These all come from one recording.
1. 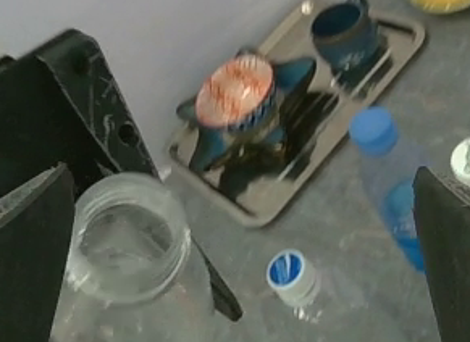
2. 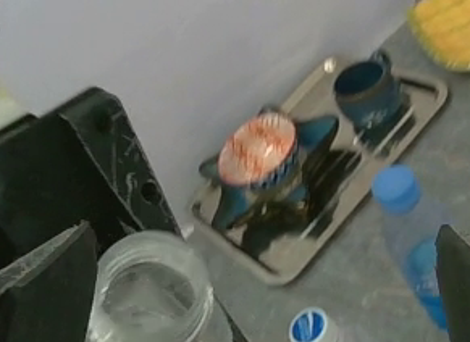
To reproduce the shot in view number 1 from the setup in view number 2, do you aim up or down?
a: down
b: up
a
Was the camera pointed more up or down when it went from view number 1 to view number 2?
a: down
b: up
b
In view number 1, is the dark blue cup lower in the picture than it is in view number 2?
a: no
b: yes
a
